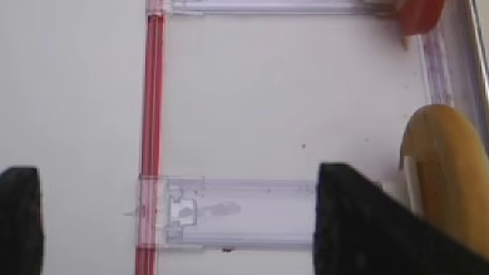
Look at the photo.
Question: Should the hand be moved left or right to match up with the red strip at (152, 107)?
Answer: left

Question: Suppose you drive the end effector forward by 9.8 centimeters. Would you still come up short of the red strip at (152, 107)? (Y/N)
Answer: Y.

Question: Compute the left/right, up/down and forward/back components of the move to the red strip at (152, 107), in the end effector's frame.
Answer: 1.2 centimeters to the left / 8.4 centimeters down / 22.5 centimeters forward.

